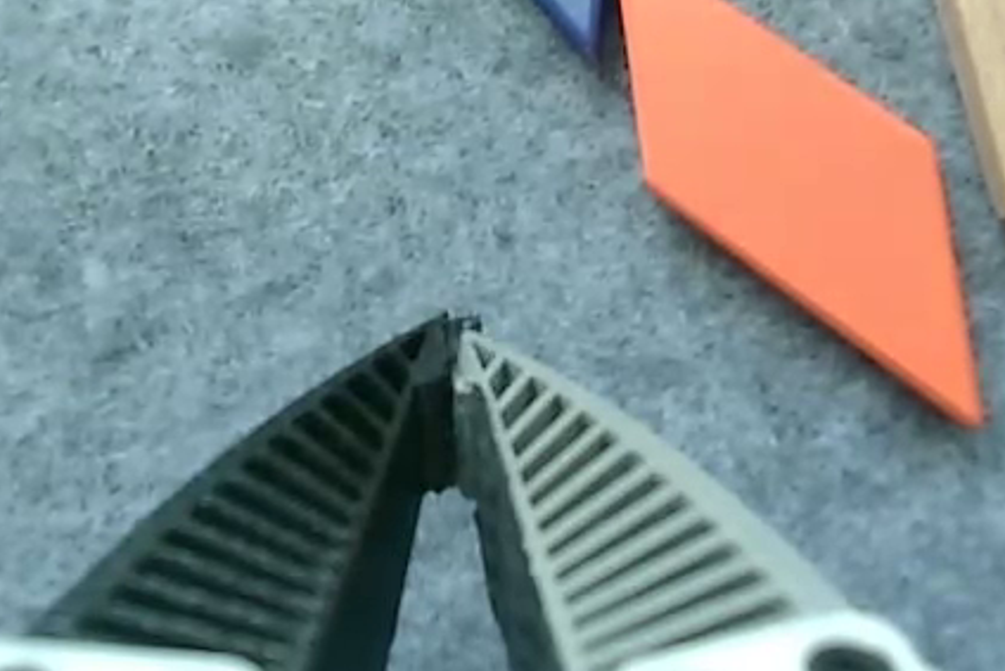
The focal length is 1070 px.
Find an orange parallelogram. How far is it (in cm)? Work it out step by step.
Pixel: (764, 148)
Edges: (739, 260), (864, 92)
Size in the image = √((864 - 739)² + (260 - 92)²) = 209 px
Actual size ≈ 2.6 cm
Distance = focal length × actual size / size in the image = 1070 × 2.6 / 209 = 13.3 cm
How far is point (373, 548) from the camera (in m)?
0.096
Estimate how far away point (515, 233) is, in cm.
14.8
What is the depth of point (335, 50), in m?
0.157
